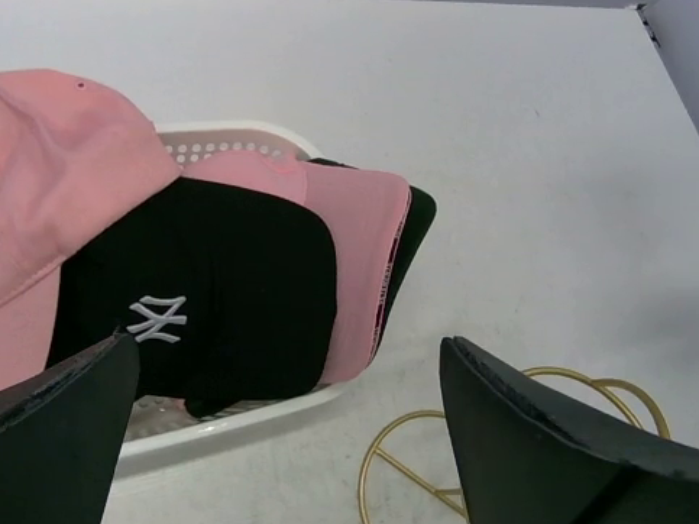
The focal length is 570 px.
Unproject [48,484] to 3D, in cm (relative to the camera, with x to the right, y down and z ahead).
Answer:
(-5.3, 3.9, 9.6)

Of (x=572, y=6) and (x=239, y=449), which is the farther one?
(x=572, y=6)

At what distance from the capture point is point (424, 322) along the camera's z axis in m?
0.558

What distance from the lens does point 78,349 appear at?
330mm

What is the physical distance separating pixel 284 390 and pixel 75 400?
288mm

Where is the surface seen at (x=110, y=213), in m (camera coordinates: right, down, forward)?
(-0.136, -0.028, 0.316)

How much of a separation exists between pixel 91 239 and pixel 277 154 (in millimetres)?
202

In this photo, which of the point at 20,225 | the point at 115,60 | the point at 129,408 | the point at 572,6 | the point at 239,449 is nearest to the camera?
the point at 129,408

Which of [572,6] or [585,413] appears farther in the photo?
[572,6]

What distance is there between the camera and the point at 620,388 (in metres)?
0.607

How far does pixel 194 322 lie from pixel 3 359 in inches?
4.36

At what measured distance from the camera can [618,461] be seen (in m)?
0.072

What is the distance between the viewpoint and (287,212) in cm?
37.2

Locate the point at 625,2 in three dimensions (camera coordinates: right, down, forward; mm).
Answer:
(412, -388, 887)

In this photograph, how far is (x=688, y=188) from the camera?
0.762 metres

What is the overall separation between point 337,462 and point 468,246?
264 millimetres

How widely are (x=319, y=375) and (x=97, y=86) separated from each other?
242 mm

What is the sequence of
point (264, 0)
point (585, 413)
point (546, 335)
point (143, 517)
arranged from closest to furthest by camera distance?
point (585, 413) < point (143, 517) < point (546, 335) < point (264, 0)

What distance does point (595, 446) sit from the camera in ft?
0.262

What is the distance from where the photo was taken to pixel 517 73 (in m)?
0.737

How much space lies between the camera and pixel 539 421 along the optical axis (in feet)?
0.298

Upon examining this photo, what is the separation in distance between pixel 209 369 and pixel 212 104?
1.008 feet

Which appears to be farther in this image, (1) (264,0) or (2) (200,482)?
(1) (264,0)
